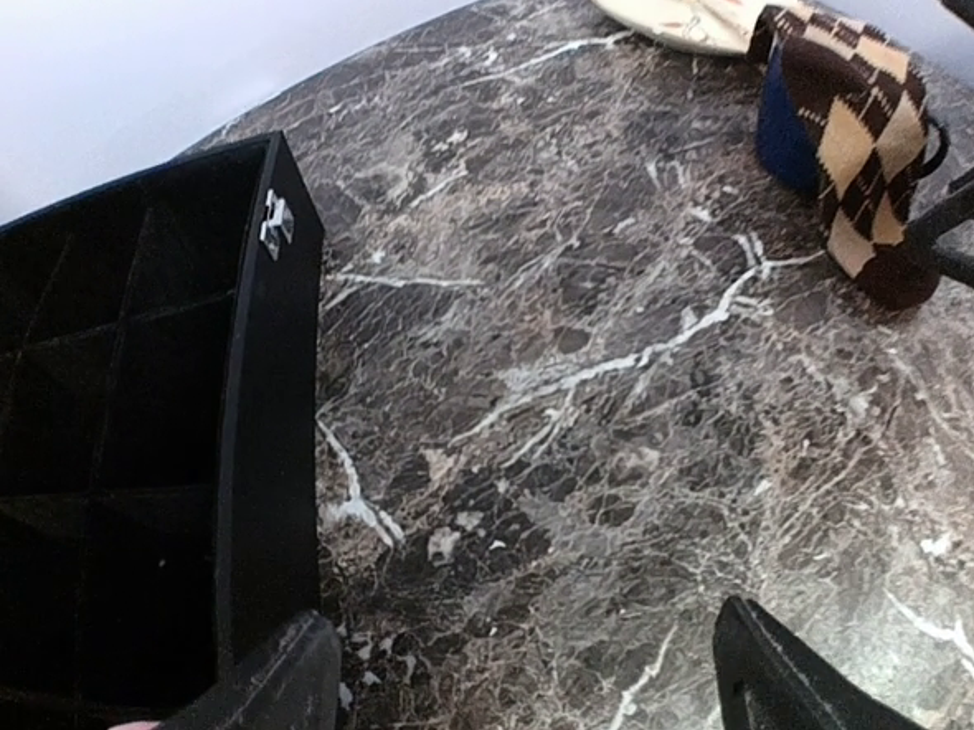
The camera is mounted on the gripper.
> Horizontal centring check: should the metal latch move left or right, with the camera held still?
right
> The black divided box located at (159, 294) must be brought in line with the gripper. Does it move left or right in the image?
right
